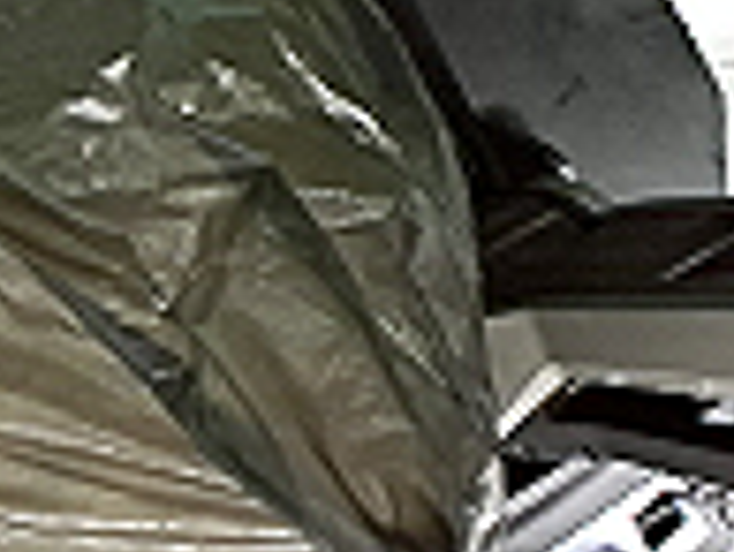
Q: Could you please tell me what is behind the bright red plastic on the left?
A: The plastic is greenish-brown, not bright red.
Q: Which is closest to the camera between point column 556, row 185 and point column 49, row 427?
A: Point column 49, row 427
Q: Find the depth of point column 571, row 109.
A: 21.5 inches
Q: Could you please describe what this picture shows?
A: A blurry close-up shows a crinkled, shiny, see-through greenish-brown plastic sheet or bag filling the left side, with dark, grey and white objects on the right.
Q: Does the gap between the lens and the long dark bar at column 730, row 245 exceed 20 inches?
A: No
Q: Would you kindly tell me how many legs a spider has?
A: A spider normally has eight legs.
